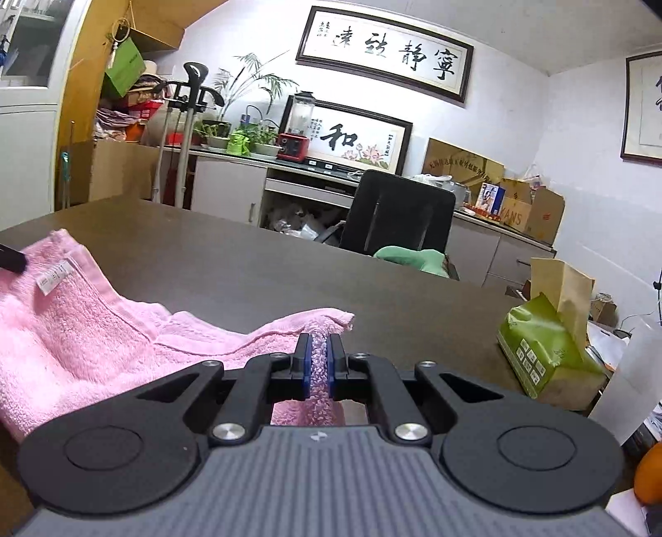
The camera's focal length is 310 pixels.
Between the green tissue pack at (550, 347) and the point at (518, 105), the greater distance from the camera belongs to the point at (518, 105).
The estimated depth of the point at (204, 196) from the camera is 1.63 m.
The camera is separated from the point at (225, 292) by 0.34 m.
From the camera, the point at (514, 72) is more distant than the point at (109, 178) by 0.30 m.
